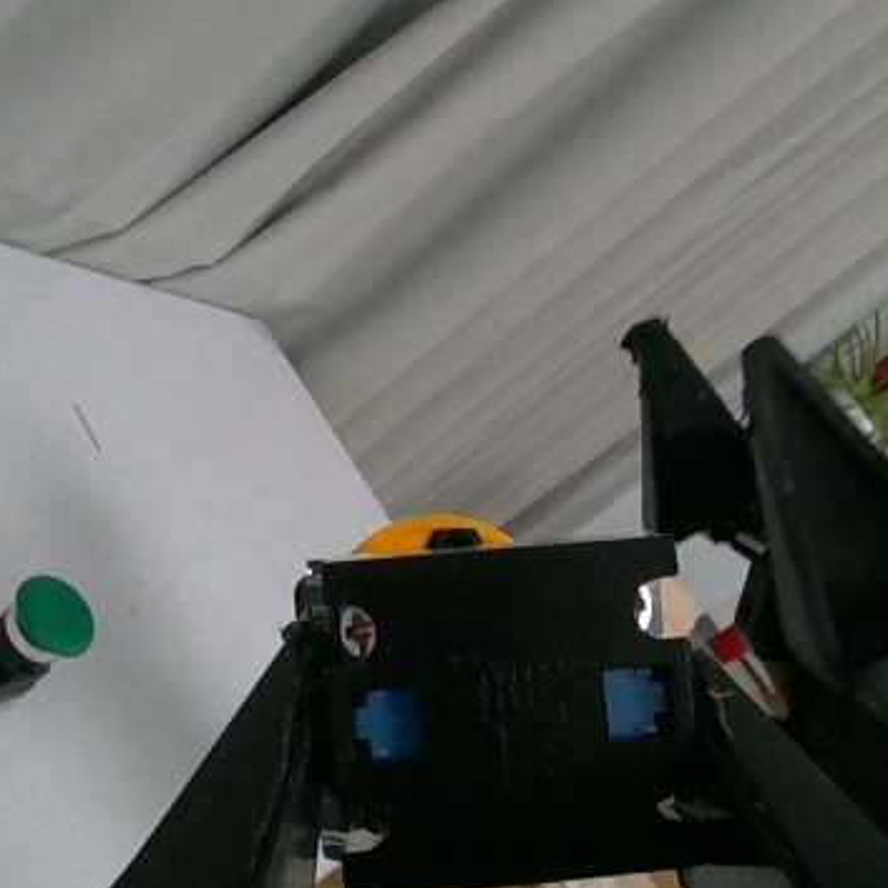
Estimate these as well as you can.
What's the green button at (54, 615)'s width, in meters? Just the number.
0.032
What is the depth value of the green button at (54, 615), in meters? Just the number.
0.413
